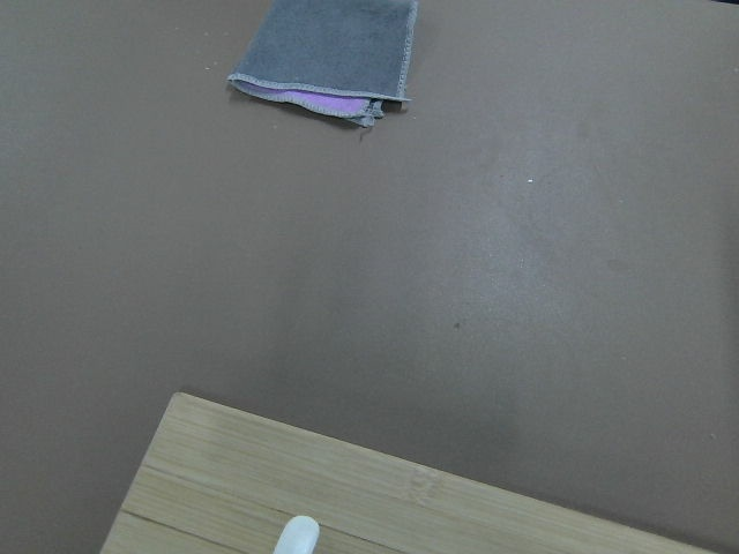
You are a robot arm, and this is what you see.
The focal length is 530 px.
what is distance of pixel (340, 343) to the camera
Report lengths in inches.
13 inches
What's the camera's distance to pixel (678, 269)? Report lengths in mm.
341 millimetres
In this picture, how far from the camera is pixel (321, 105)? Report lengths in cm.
40 centimetres
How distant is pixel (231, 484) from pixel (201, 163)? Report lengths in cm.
23 centimetres
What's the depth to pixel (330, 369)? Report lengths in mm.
316 millimetres
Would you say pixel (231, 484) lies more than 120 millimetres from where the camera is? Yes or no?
yes
